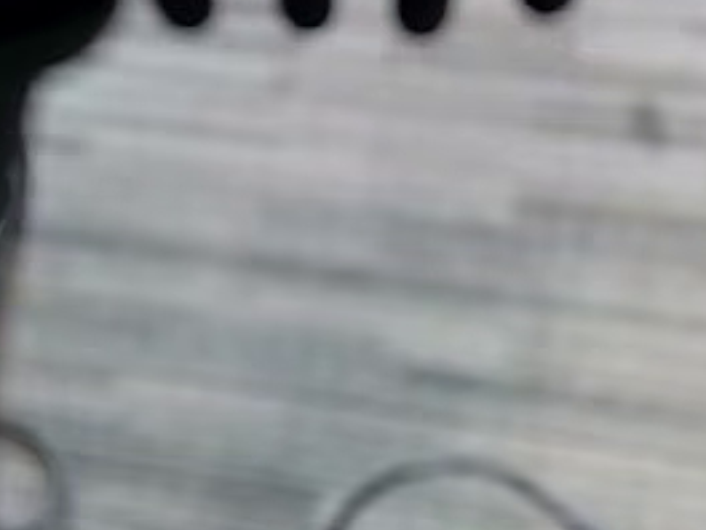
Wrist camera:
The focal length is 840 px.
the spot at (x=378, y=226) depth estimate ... 62 cm.
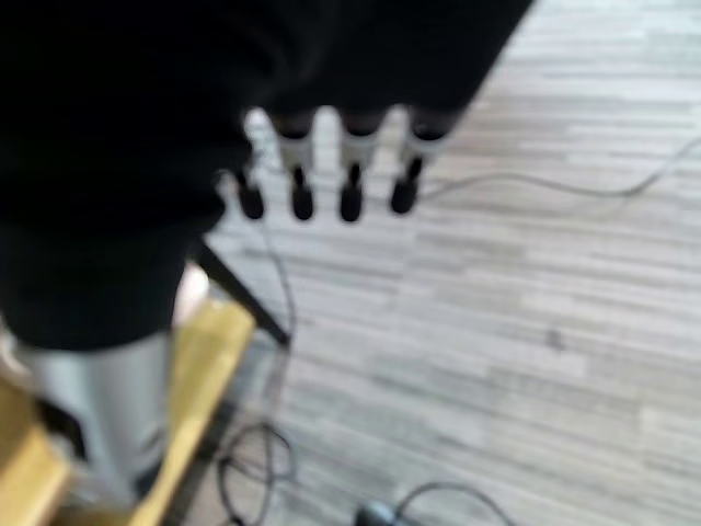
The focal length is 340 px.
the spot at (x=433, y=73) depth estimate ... 8 cm.
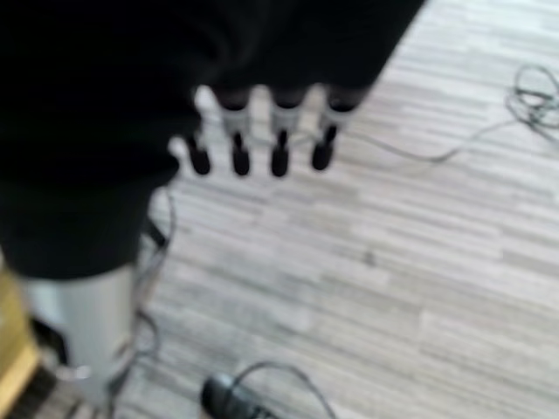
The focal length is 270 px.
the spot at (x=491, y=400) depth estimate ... 49 cm.
